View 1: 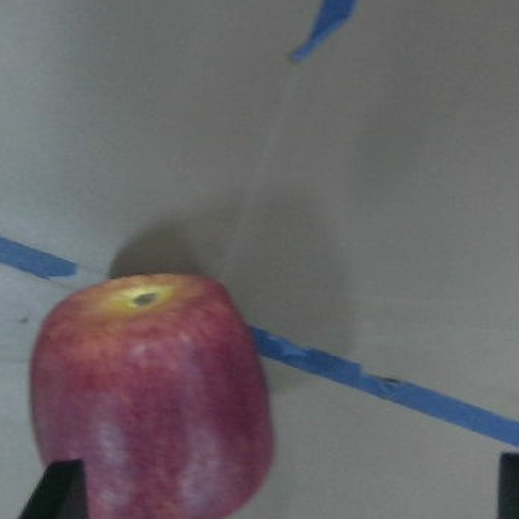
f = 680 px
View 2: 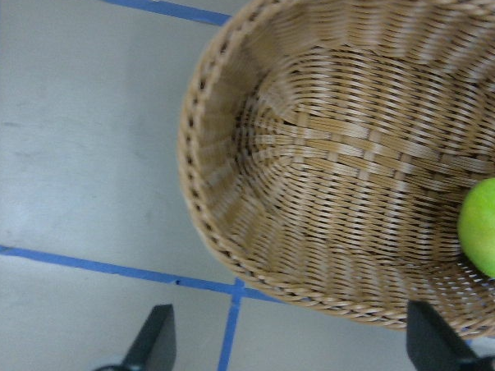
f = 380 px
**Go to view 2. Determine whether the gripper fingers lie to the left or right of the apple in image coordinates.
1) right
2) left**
2

